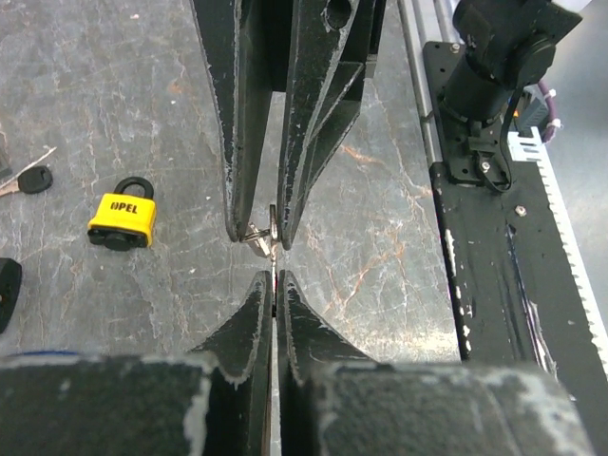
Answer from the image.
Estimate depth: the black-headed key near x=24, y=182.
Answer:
About 353 mm.
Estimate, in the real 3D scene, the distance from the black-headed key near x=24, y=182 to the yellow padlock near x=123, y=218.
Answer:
About 113 mm.
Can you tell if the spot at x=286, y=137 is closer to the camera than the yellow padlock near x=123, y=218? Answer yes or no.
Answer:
Yes.
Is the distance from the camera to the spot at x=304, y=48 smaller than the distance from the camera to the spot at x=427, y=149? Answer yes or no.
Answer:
Yes.
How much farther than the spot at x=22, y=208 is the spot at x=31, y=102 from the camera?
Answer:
About 52 mm.
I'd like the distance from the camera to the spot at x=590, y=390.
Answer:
About 340 mm.
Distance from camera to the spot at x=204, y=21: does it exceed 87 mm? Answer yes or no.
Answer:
Yes.
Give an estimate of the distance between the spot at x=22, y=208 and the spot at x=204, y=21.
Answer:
About 312 mm.
